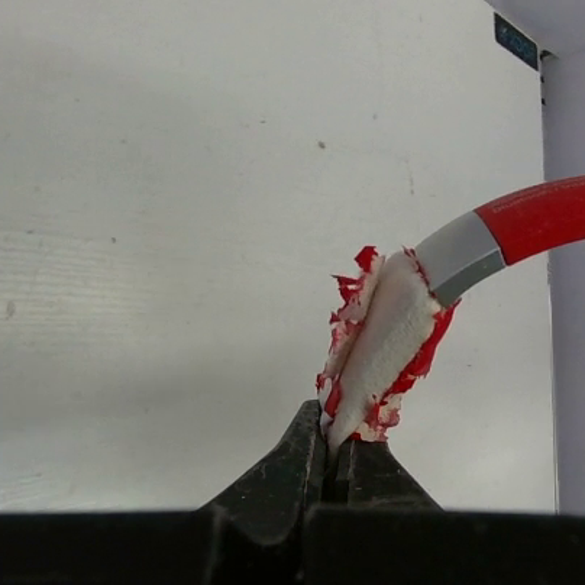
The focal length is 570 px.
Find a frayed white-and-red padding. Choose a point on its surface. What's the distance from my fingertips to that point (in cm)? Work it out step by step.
Where the fingertips would meet: at (342, 417), depth: about 14.9 cm
Frayed white-and-red padding: at (391, 322), depth: about 10.7 cm
Forward = object depth - fingertip depth = 10.7 - 14.9 = -4.2 cm
Right of the fingertips: about 1.1 cm
Down from the fingertips: about -2.2 cm
Straight-line distance = sqrt(forward^2 + right^2 + down^2) = sqrt((-4.2)^2 + 1.1^2 + (-2.2)^2) = 4.9 cm
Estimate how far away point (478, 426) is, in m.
0.60
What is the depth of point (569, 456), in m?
0.79
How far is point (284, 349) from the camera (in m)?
0.41
